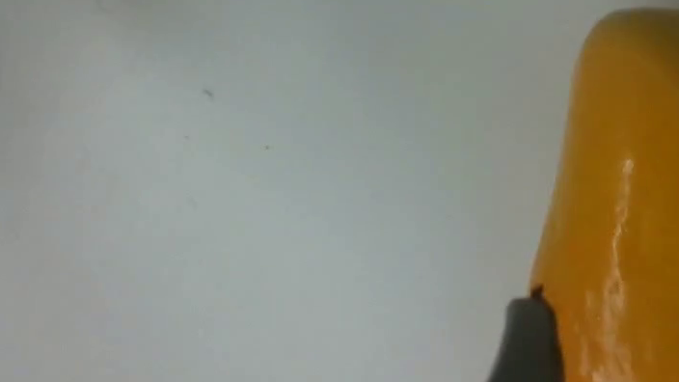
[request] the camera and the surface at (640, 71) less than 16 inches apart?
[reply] yes
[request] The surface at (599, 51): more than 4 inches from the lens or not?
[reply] yes
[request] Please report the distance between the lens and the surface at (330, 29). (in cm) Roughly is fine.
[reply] 27
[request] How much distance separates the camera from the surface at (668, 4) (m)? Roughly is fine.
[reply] 0.23
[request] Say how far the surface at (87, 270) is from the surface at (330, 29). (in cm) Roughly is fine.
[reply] 12
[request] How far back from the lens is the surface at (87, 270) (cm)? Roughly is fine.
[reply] 32
